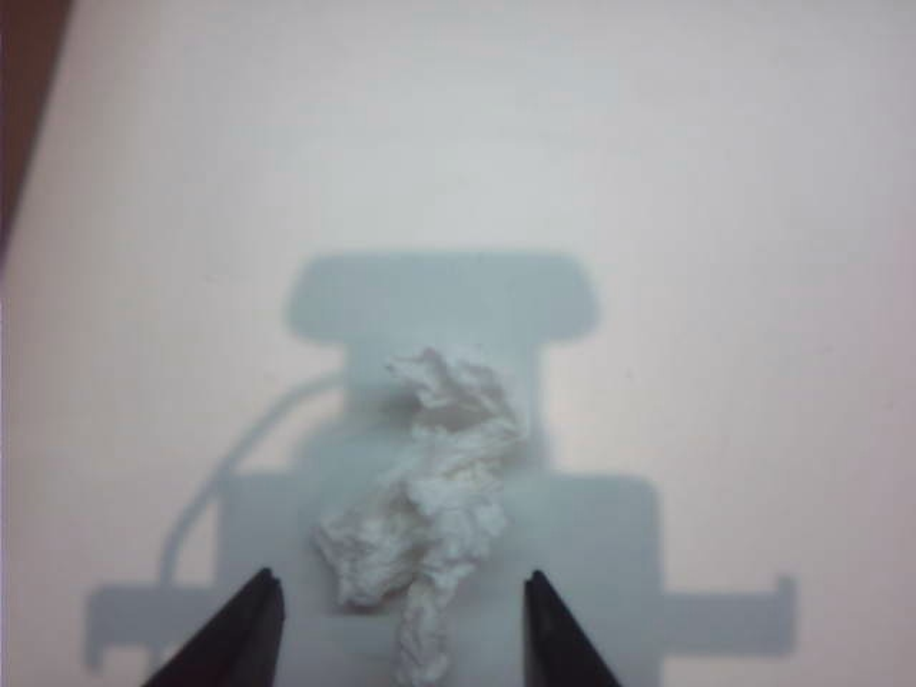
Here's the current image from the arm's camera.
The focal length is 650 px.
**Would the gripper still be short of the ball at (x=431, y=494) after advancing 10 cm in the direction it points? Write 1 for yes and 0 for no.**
0

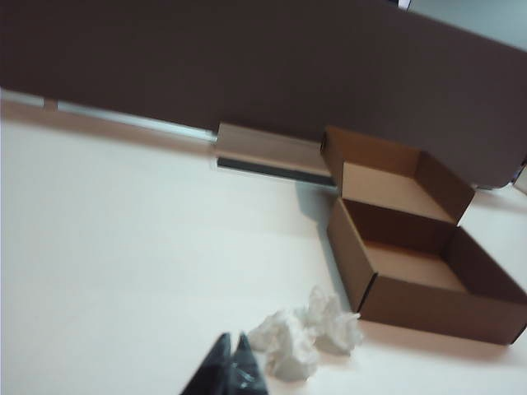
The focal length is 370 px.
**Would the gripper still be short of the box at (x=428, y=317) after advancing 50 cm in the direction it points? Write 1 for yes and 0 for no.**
0

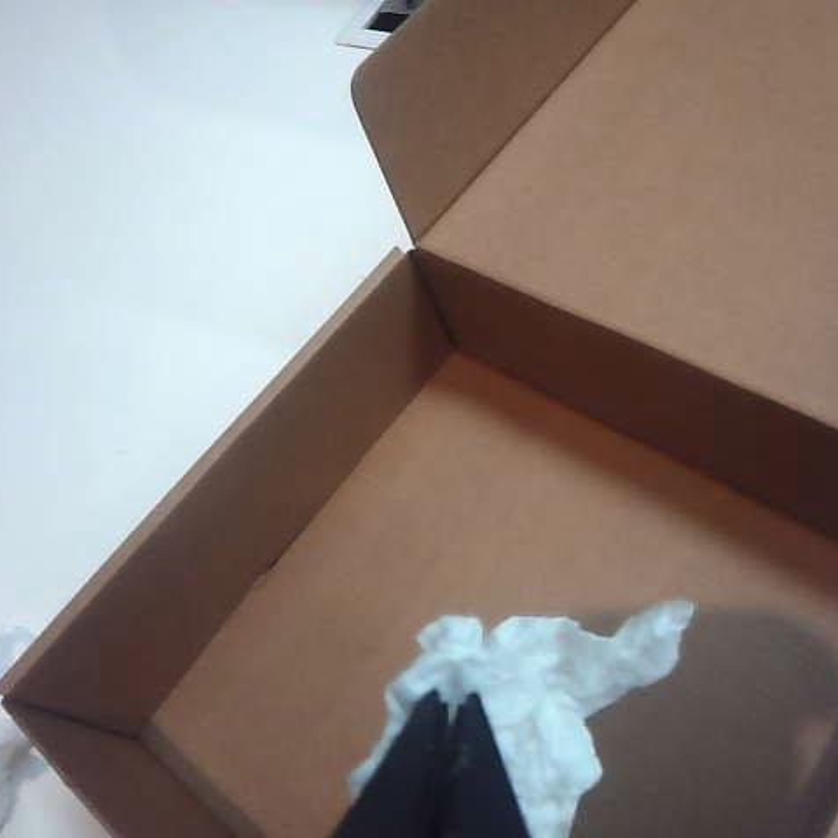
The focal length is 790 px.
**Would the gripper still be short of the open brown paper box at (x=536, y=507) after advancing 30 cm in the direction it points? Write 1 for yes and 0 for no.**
0

